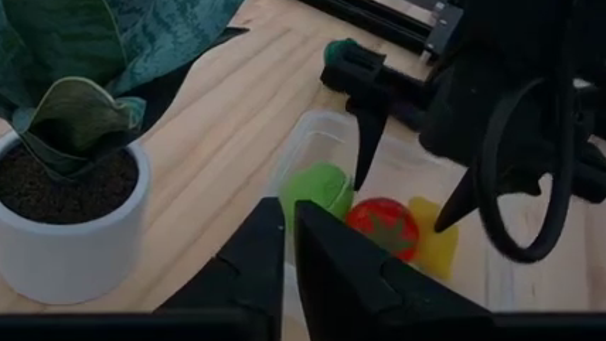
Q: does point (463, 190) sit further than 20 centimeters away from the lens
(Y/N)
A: Y.
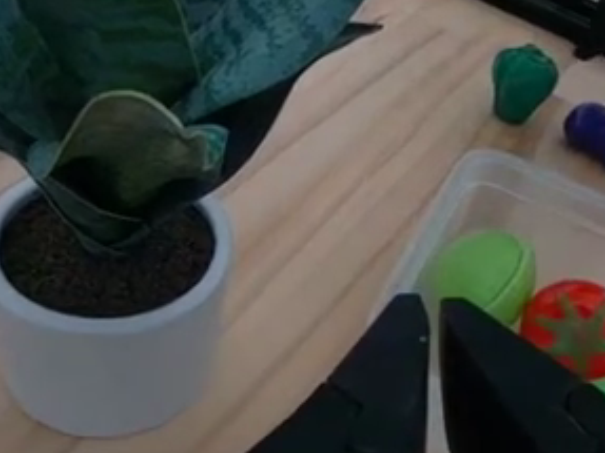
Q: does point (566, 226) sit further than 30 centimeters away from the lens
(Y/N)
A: Y.
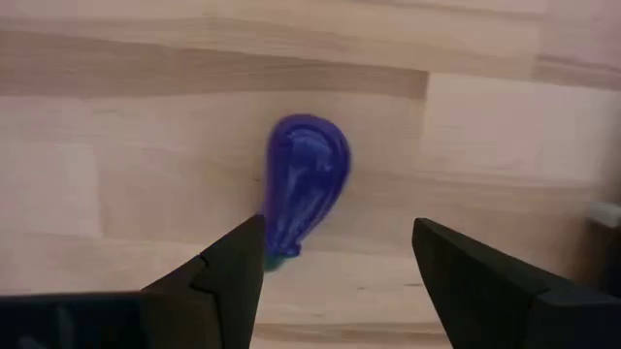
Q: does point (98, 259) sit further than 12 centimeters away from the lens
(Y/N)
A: Y.
